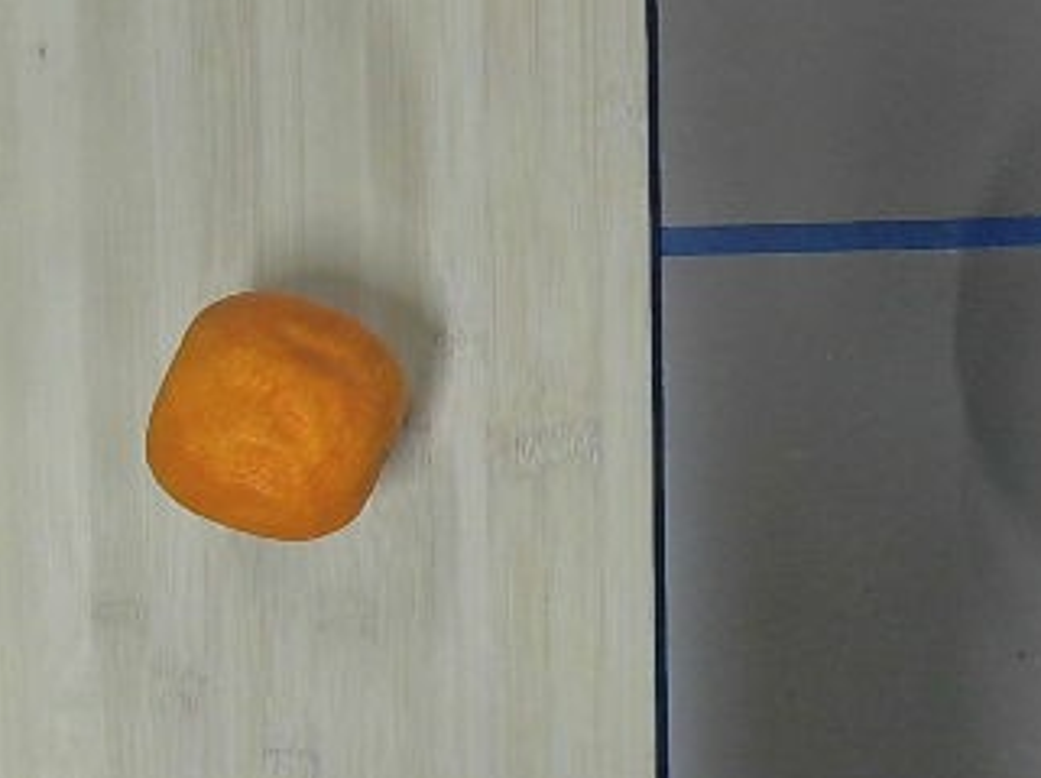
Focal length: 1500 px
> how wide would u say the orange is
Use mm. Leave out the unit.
68
